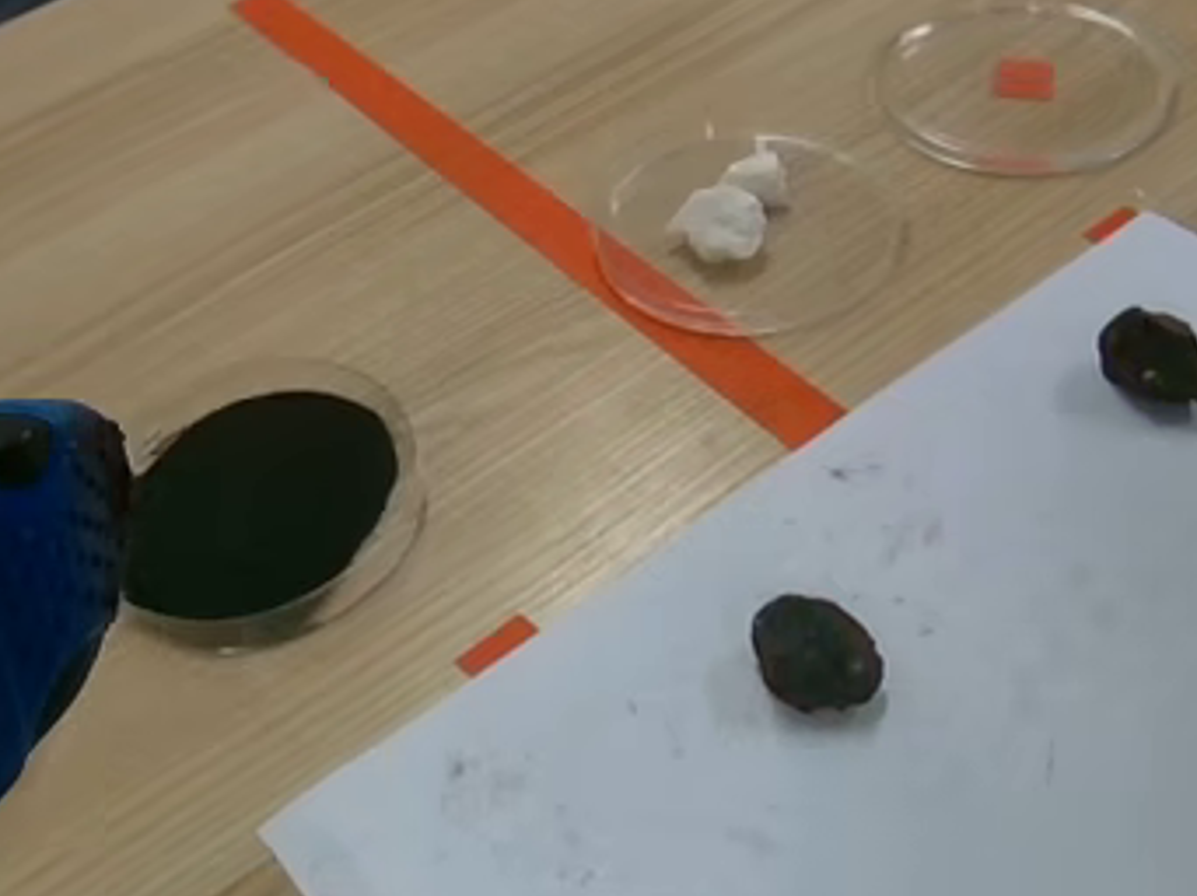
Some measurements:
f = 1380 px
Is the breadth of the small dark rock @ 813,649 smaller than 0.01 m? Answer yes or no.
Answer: No
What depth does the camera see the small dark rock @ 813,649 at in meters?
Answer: The depth is 0.298 m.
